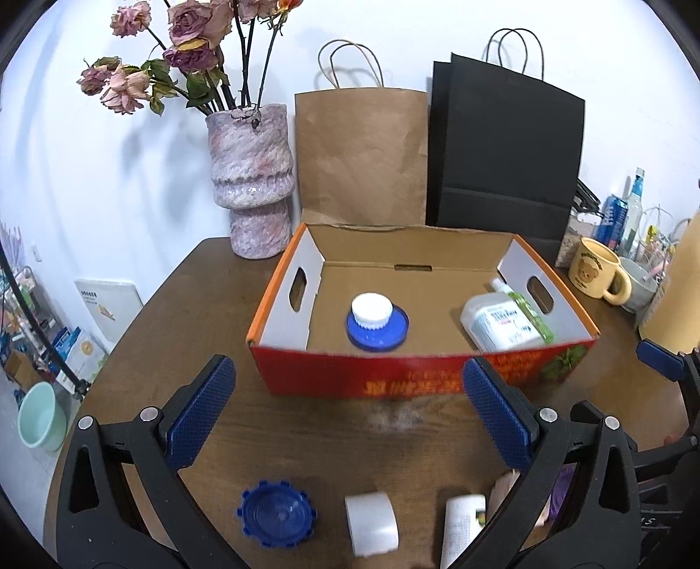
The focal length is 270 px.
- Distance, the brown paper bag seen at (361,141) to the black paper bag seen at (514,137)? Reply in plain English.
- 22.6cm
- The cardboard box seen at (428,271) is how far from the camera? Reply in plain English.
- Looks like 39.0cm.
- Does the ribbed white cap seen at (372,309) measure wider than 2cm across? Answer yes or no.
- yes
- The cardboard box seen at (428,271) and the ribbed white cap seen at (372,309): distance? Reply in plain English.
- Approximately 15.9cm.
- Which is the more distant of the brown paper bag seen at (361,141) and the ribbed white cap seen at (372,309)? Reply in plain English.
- The brown paper bag, by depth.
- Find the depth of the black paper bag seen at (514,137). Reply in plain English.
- That's 29.0cm.
